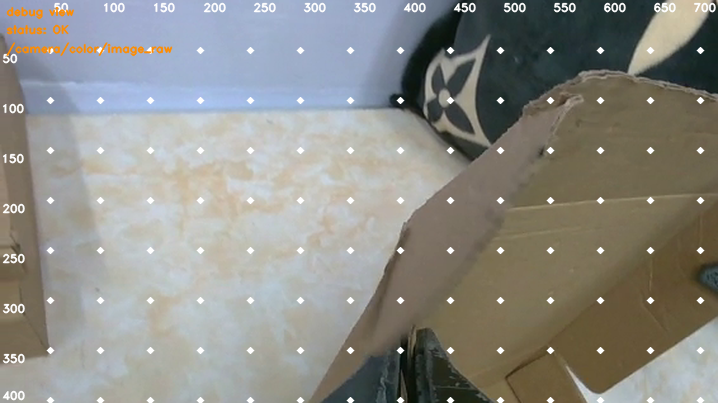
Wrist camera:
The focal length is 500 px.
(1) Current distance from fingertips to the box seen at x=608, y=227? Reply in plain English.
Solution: Distance from the fingertips to the box seen at x=608, y=227: 12.8 cm.
